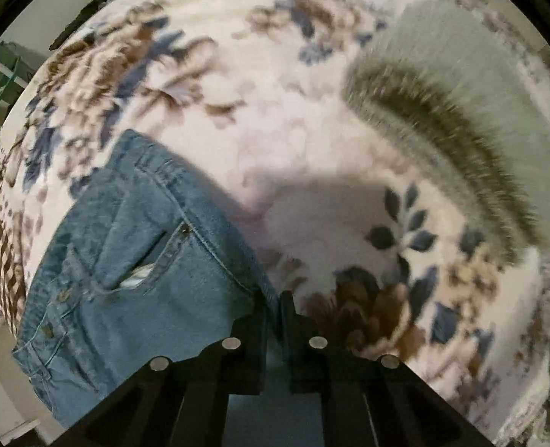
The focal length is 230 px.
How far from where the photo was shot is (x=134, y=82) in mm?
215

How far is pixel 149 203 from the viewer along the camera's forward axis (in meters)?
0.179

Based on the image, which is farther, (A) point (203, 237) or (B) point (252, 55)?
(B) point (252, 55)

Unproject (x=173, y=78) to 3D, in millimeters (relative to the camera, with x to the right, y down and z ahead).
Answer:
(-116, -171, 214)

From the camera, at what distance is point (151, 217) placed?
0.587ft

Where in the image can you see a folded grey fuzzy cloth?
[459,123]

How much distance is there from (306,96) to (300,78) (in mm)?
28

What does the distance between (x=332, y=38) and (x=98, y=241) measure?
14.00 inches

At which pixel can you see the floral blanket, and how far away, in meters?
(288,142), 0.199 meters

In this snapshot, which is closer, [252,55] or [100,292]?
[100,292]

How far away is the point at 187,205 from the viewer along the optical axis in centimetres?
17.2

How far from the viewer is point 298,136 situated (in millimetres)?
199

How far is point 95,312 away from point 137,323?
60 millimetres

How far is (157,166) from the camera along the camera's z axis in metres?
0.177

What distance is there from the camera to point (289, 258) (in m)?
0.180

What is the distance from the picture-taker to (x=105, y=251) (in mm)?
177

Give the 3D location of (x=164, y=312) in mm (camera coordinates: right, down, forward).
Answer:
(-92, 73, 169)

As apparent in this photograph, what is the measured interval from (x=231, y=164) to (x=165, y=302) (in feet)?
0.434
